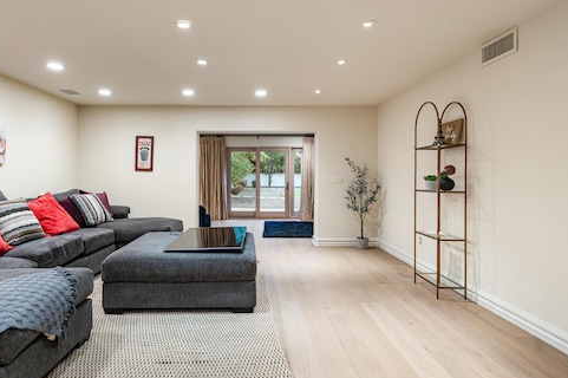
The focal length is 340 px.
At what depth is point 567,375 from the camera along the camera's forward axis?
220 cm

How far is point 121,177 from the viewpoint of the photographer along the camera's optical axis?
5.62m

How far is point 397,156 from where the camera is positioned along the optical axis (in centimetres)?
518

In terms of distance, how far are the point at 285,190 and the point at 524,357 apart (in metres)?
7.31

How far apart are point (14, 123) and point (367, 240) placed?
5369 millimetres

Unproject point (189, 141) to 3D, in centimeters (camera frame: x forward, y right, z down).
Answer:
(569, -163, -82)

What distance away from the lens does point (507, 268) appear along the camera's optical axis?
3.01 metres

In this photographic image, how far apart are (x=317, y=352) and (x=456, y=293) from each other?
1.95 meters

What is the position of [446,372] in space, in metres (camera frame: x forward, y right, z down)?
(2.16, 0.95, 1.08)

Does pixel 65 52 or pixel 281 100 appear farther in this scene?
pixel 281 100

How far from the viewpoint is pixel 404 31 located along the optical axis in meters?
2.87

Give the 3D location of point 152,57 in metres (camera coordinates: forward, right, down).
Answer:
(3.31, -1.34, -1.34)

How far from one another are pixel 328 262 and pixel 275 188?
16.0ft

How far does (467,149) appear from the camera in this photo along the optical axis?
3.48m

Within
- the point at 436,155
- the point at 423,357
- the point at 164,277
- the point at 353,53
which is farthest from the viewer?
the point at 436,155

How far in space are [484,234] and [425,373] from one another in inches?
65.1

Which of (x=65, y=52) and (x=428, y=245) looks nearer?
(x=65, y=52)

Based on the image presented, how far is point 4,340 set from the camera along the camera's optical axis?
1466 millimetres

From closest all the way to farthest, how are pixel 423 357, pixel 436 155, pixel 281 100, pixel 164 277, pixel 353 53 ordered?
pixel 423 357 < pixel 164 277 < pixel 353 53 < pixel 436 155 < pixel 281 100

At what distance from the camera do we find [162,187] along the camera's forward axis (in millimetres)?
5692

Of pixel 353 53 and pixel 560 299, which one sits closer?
pixel 560 299

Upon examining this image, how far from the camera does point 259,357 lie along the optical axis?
86.3 inches

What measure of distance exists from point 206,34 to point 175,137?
3137mm
